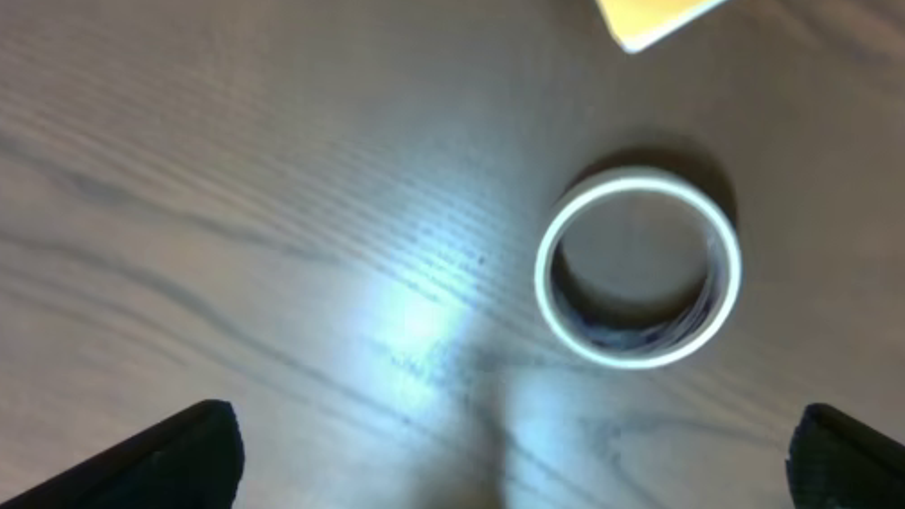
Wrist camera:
**How much reach is still needed along the approach axis to get level with the white tape roll near [655, 346]? Use millimetres. Roughly is fine. Number only.**
152

**Measure the sideways offset of the white tape roll near [655, 346] from the jaws. Use millimetres. Roughly is fine.**
right: 69

